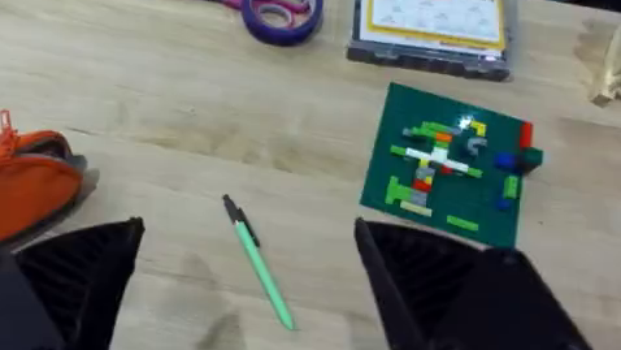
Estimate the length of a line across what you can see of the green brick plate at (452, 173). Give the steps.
True span: about 15.3 cm
Opposite edges: (374, 144), (521, 187)
Apparent span = sqrt((521 - 374)^2 + (187 - 144)^2) = 153 px
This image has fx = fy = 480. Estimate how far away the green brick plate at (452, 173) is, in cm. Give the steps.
Depth = focal length * true span / apparent span = 480 * 15.3 / 153 = 48.0 cm
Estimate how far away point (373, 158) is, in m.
0.516
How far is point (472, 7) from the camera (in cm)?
55.9
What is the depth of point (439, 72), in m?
0.563
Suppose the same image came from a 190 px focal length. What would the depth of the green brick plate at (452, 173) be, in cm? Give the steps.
Depth = focal length * true span / apparent span = 190 * 15.3 / 153 = 19.0 cm
